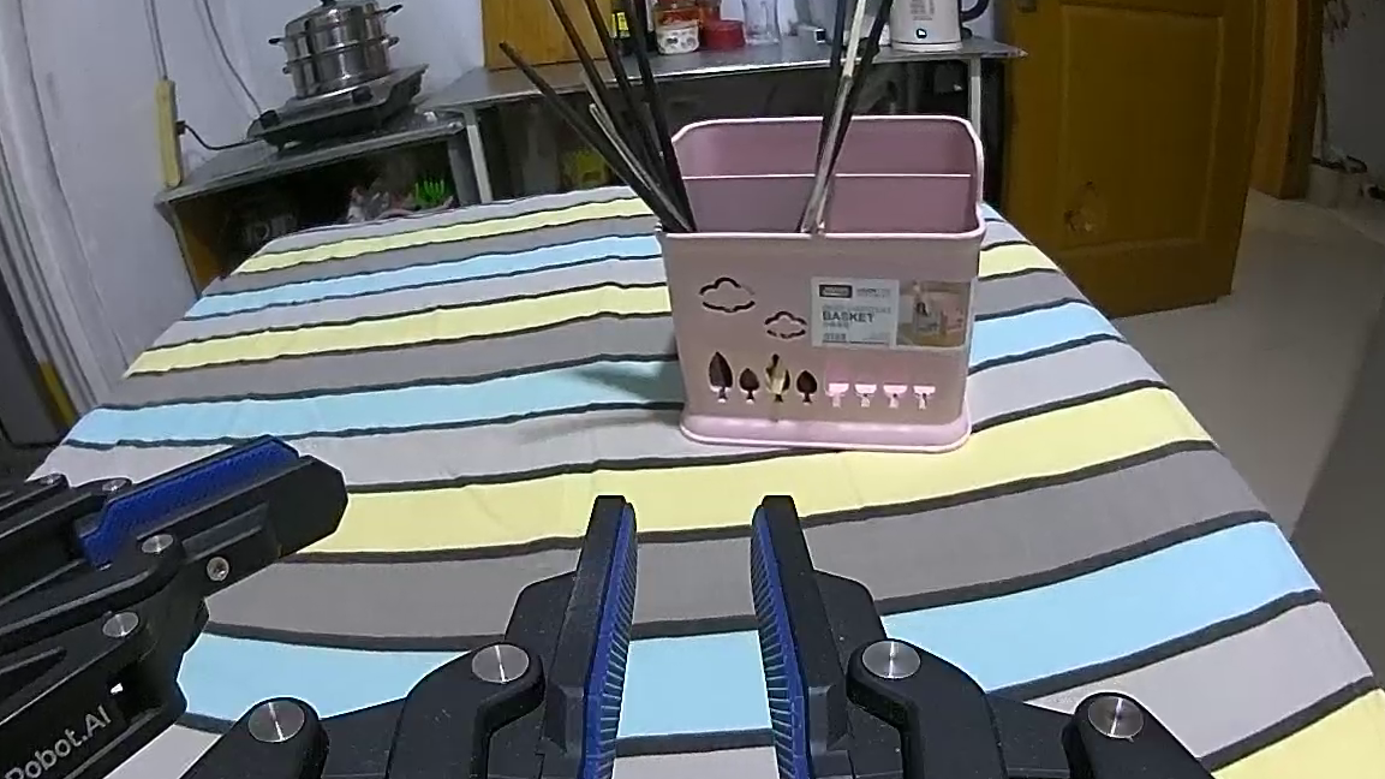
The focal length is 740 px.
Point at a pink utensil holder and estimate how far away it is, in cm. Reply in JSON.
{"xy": [835, 338], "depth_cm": 33.0}
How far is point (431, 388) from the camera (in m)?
0.443
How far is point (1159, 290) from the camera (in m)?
1.722
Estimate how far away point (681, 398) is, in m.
0.408
